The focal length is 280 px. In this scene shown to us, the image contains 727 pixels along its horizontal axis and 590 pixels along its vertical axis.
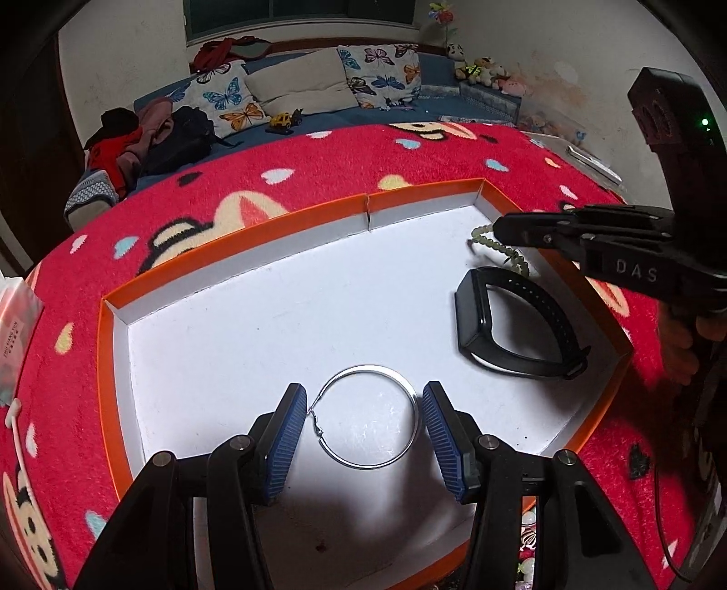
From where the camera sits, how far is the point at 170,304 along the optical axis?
0.147 metres

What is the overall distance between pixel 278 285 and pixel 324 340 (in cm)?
4.6

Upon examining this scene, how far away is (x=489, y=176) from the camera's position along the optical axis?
26.4 centimetres

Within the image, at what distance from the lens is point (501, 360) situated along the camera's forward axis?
0.135 meters

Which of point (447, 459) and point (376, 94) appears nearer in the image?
point (447, 459)

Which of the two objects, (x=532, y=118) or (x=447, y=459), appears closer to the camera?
(x=447, y=459)

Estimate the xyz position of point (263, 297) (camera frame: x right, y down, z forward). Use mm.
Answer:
(-59, -11, 157)

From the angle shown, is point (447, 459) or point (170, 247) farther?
point (170, 247)

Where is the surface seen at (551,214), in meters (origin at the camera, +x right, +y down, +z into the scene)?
(0.107, -0.058, 0.126)

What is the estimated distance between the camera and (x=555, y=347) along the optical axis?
155mm

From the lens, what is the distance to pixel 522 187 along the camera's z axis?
10.31 inches

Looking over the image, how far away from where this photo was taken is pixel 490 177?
0.263 m

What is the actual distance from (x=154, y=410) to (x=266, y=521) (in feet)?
0.273

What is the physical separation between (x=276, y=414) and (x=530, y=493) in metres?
0.091

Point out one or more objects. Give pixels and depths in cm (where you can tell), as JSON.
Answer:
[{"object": "silver hoop", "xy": [365, 419]}, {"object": "black smart band", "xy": [513, 322]}, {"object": "white floor", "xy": [236, 354], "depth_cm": 13.7}]

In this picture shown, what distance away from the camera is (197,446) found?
10.9 cm

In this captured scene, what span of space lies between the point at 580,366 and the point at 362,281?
0.490ft

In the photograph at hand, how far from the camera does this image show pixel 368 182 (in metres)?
0.232
